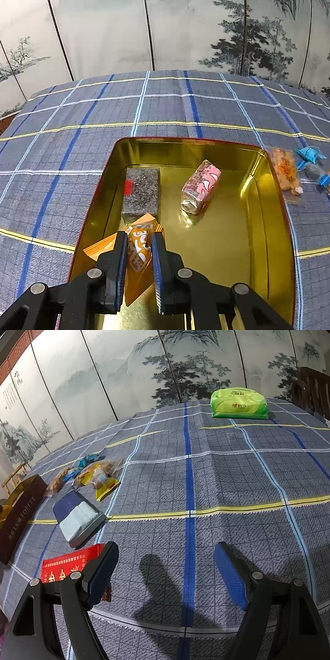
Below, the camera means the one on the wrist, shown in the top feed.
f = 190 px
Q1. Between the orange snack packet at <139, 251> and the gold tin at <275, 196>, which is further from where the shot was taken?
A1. The gold tin.

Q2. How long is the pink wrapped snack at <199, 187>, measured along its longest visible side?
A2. 5.9 cm.

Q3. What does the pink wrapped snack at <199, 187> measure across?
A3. 2.8 cm.

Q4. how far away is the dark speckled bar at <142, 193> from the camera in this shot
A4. 18.7 cm.

